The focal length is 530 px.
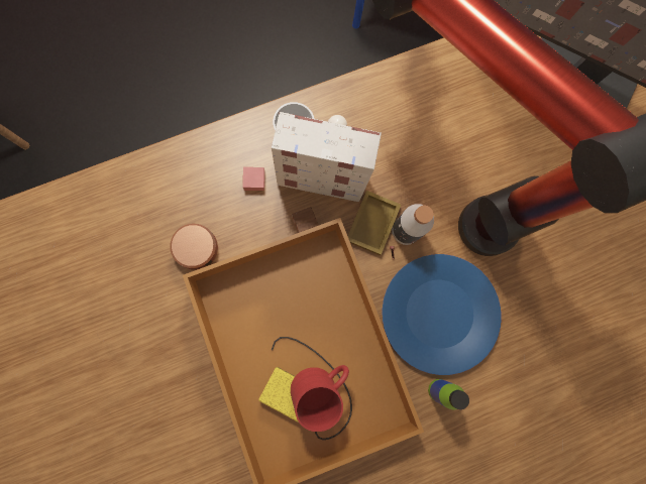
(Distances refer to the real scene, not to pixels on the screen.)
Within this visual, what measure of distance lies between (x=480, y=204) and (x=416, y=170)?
18.9 centimetres

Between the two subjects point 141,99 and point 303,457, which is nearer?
point 303,457

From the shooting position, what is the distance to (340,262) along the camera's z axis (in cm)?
102.6

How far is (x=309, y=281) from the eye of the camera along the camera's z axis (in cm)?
101.8

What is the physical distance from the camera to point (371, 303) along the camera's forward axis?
3.098 ft

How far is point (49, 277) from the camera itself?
100.1 centimetres

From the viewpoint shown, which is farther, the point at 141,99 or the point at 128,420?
the point at 141,99

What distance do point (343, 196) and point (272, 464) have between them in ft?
1.69

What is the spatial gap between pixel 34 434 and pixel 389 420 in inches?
25.38

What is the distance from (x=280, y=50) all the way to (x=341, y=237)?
1.25 metres

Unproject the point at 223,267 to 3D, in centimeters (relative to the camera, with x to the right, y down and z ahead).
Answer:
(-18.3, 4.7, 97.8)

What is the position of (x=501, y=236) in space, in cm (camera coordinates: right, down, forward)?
(29.7, -0.9, 88.9)

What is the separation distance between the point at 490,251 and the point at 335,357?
354mm

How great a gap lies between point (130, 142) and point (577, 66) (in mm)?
1480

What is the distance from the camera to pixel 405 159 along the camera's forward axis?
106.7 centimetres

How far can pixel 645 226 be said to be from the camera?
1.07 metres

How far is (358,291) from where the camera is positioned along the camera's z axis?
1.02 m

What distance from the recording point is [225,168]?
3.442ft

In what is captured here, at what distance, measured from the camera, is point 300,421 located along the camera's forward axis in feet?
2.86

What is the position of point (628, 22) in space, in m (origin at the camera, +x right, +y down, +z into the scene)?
(0.506, -0.363, 0.886)

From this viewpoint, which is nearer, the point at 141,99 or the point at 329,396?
the point at 329,396
